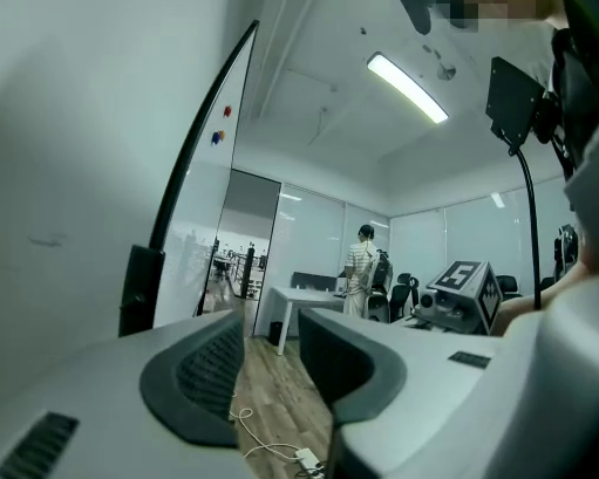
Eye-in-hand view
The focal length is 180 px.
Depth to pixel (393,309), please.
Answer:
about 259.3 centimeters
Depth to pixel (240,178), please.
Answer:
about 238.6 centimeters
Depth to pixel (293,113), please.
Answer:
about 243.0 centimeters
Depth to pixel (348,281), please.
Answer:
about 204.0 centimeters
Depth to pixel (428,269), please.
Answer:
about 266.4 centimeters
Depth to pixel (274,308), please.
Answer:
about 244.7 centimeters
